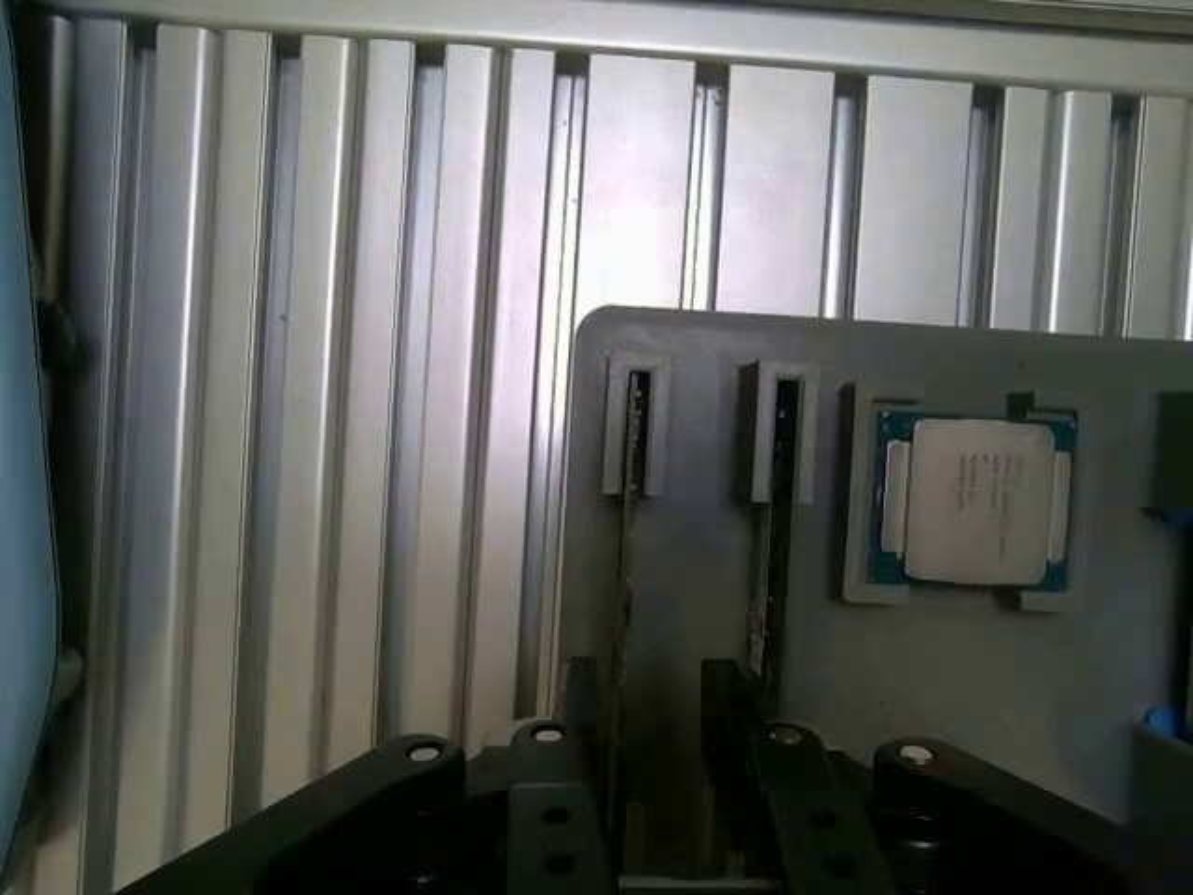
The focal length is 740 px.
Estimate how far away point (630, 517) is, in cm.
18.9
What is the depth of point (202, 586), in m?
0.20
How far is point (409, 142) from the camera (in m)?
0.20
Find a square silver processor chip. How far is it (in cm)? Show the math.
Position in the image: (979, 502)
Edges: (974, 585), (984, 419)
Span in pixels = √((984 − 974)² + (585 − 419)²) = 166 px
Physical span ≈ 4.3 cm
Depth = focal length × physical span / span in pixels = 740 × 4.3 / 166 = 19.2 cm
